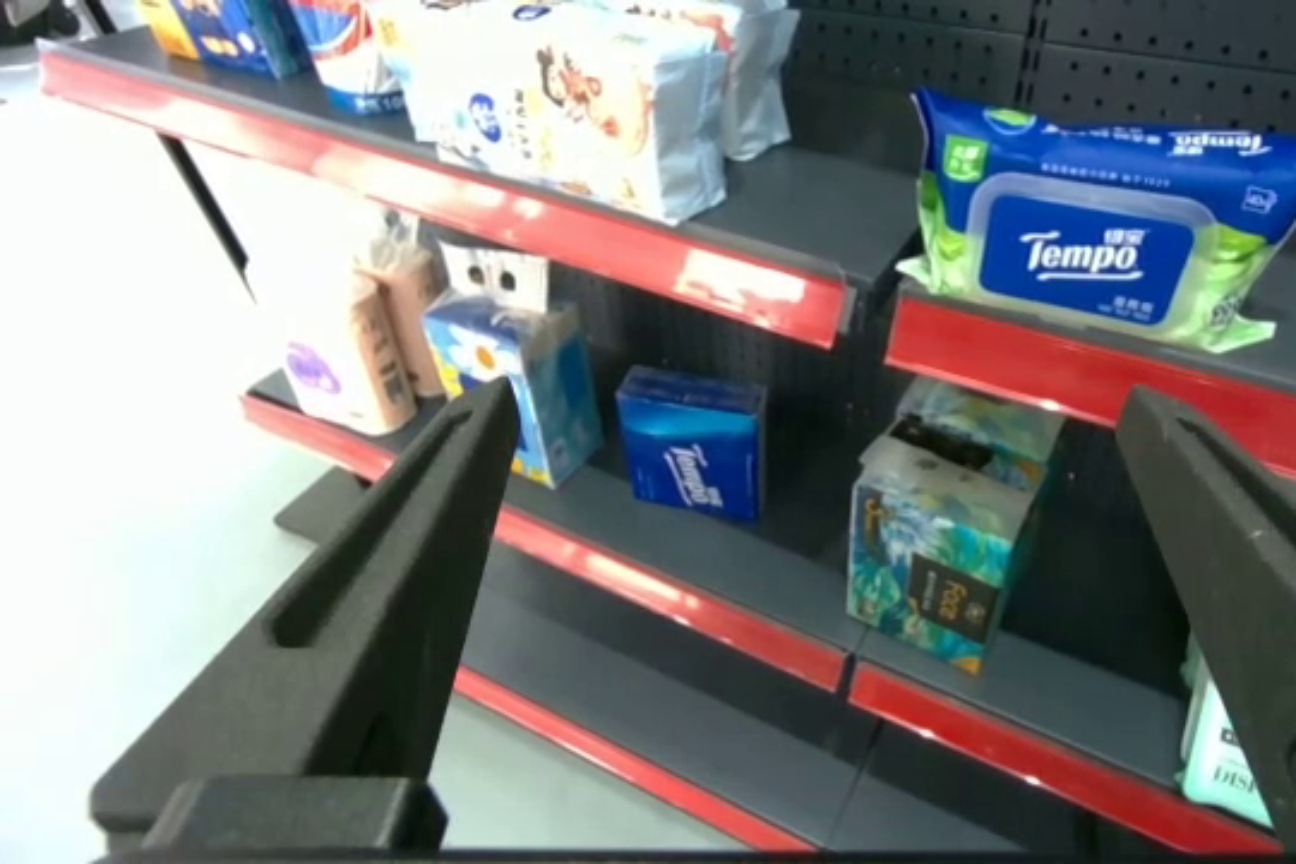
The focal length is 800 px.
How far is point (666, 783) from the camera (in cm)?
111.0
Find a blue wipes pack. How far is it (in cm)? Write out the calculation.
Pixel: (1126, 217)
Opposite edges: (1127, 332), (1150, 125)
Apparent size = √((1150 - 1127)² + (332 - 125)²) = 208 px
True size ≈ 10.2 cm
Depth = focal length × true size / apparent size = 800 × 10.2 / 208 = 39.2 cm
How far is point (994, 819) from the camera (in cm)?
103.5
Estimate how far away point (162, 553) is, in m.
1.62
